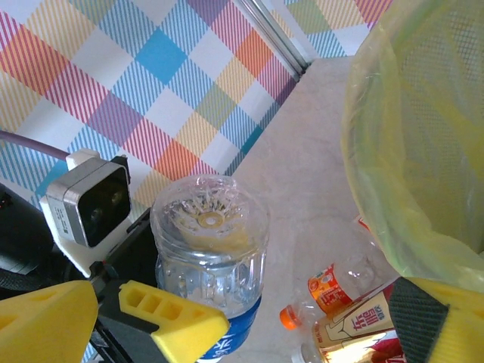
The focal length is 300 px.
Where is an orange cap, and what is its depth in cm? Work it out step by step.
Pixel: (289, 318)
Endpoints: (284, 309), (293, 328)
Span in pixels = √((293 − 284)² + (328 − 309)²) = 21 px
True span ≈ 2.9 cm
Distance from the camera = focal length × true span / span in pixels = 300 × 2.9 / 21 = 41.4 cm
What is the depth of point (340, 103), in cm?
63.1
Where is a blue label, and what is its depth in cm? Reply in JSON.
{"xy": [240, 328], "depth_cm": 18.6}
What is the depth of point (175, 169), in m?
0.75
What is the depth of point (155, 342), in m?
0.15
